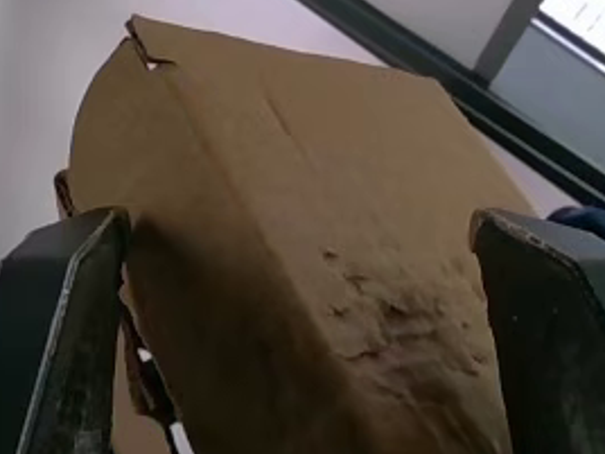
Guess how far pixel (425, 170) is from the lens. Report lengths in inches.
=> 5.1 in
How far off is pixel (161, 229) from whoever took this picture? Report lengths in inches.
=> 4.1 in
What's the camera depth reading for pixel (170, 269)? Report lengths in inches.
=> 4.0 in
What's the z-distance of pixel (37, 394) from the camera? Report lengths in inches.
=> 2.6 in
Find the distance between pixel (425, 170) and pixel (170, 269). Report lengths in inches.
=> 1.8 in
